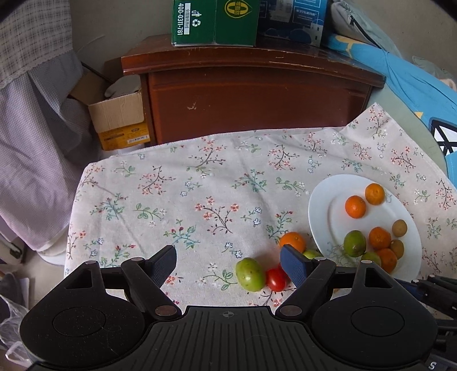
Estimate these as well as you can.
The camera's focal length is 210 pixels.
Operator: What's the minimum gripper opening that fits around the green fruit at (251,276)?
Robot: 1 inch
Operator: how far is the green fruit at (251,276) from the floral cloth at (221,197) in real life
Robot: 5 inches
